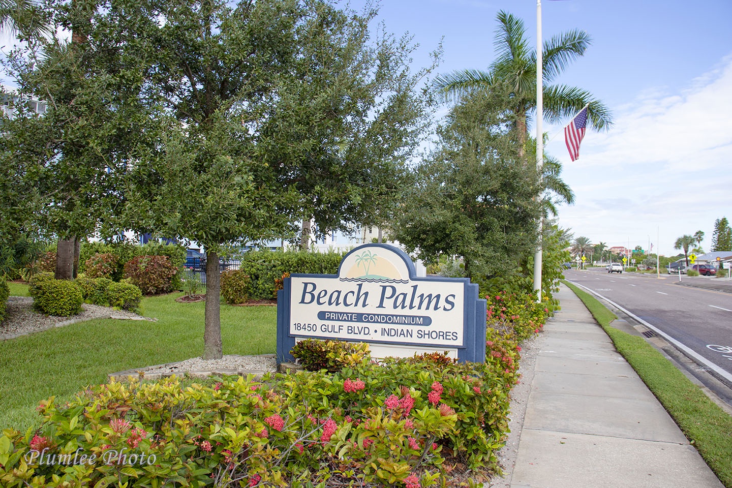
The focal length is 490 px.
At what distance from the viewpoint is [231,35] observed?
209 inches

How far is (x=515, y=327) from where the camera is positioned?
912 centimetres

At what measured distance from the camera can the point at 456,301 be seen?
5465 mm

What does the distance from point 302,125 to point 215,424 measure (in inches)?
128

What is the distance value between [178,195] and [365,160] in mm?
2152

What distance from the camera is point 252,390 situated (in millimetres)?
3248

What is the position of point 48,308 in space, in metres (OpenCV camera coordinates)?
(-6.35, 1.29, 9.84)

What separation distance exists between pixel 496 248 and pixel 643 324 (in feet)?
19.4

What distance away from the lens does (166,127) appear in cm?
505

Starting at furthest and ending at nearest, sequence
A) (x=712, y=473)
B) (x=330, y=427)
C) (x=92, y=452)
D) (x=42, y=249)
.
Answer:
(x=42, y=249)
(x=712, y=473)
(x=330, y=427)
(x=92, y=452)

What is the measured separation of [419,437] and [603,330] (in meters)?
10.4

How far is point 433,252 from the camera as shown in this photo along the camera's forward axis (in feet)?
37.6

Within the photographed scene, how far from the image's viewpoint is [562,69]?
18.4m

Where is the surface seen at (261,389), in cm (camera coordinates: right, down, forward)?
(-72, 100, 338)

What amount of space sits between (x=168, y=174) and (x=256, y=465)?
289 cm

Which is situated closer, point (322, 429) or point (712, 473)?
point (322, 429)

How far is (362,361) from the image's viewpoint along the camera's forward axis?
172 inches

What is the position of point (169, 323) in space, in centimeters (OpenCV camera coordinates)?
(-432, 175, 1081)

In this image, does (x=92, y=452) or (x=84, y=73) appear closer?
(x=92, y=452)

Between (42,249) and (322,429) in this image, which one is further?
(42,249)

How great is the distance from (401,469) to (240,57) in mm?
4541

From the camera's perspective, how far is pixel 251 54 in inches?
228

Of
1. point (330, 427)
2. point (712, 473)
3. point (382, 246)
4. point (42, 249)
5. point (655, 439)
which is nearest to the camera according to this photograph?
point (330, 427)
